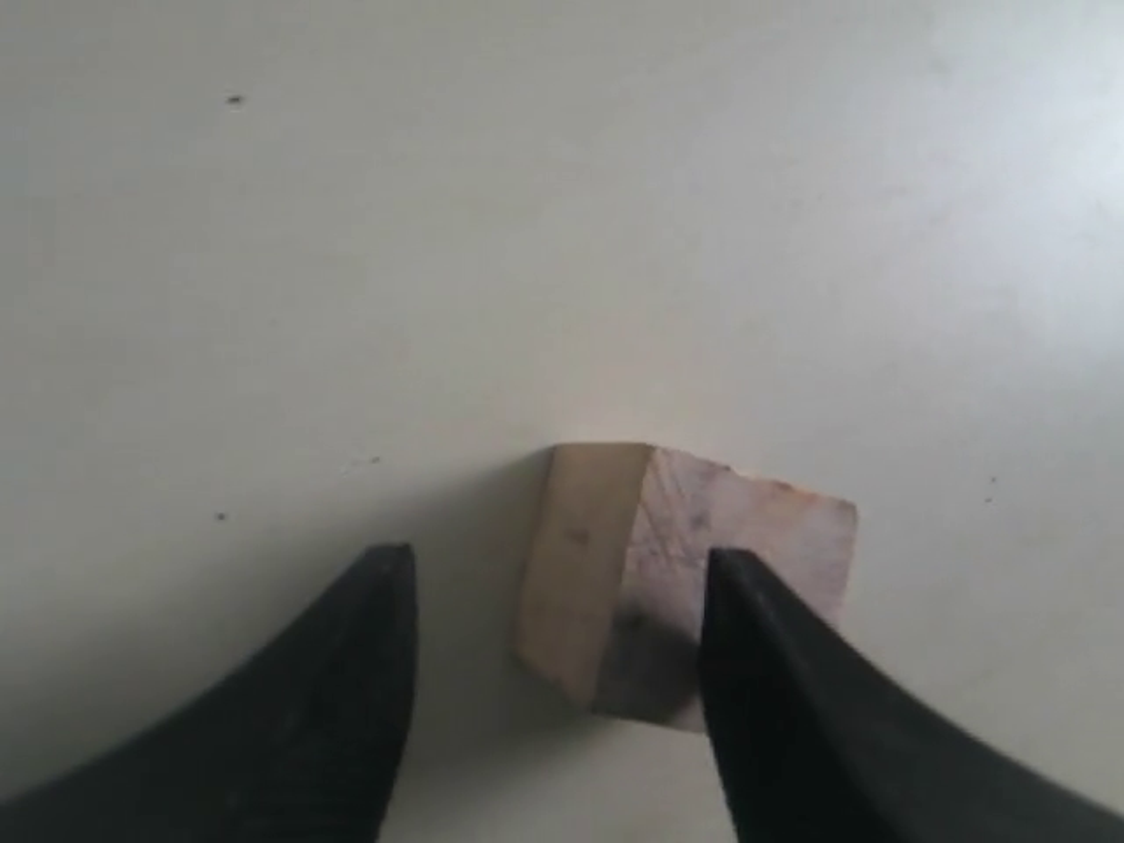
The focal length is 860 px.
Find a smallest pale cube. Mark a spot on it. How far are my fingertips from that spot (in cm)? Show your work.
Where the fingertips would meet: pixel (570, 612), depth ≈ 12.0 cm
Smallest pale cube: pixel (634, 513), depth ≈ 12.4 cm
Ahead = object depth - fingertip depth = 12.4 - 12.0 = 0.4 cm
Right of the fingertips ≈ 0.9 cm
Down from the fingertips ≈ -1.3 cm
Distance = sqrt(ahead^2 + right^2 + down^2) = sqrt(0.4^2 + 0.9^2 + (-1.3)^2) = 1.6 cm
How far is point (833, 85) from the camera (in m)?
0.19
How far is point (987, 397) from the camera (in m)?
0.20
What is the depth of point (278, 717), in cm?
7.5
